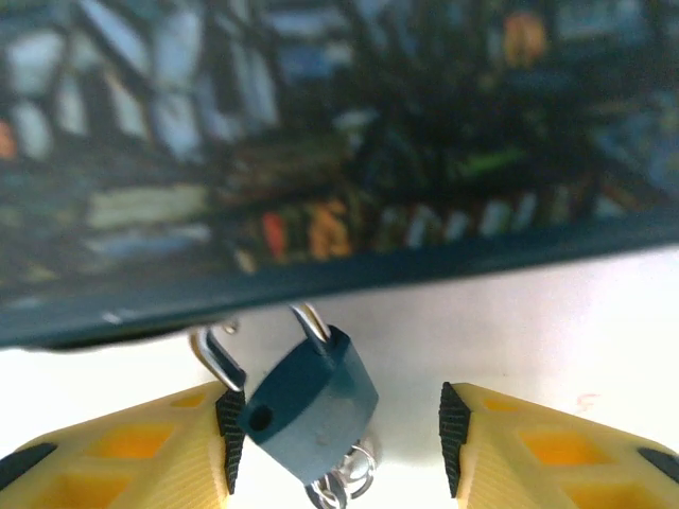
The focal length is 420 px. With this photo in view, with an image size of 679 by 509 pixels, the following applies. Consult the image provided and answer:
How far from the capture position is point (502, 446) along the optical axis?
6.5cm

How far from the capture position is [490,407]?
0.078 metres

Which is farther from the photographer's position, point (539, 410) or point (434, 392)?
point (434, 392)

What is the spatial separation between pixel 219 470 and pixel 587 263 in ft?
0.306

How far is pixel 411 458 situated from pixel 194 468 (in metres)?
0.058

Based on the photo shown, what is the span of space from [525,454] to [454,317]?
0.136ft

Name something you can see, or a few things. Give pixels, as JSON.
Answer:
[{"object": "padlock", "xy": [313, 407]}, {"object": "thin silvery shackle", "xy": [218, 360]}, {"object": "silvery ring", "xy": [341, 483]}, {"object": "Starry Night box", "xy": [319, 159]}]

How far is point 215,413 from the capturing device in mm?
76

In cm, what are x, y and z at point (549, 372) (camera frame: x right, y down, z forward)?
(5.2, 2.9, 10.1)

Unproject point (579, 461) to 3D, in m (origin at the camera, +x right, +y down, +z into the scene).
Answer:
(0.039, 0.033, 0.067)

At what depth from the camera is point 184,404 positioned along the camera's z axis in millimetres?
78

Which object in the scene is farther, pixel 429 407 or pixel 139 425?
pixel 429 407

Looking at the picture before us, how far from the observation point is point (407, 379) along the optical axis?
103 millimetres

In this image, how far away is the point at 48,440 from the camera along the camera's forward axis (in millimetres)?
66

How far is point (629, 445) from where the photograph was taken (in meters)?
0.065

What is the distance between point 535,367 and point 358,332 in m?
0.044

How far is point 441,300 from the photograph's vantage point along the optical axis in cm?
10.2
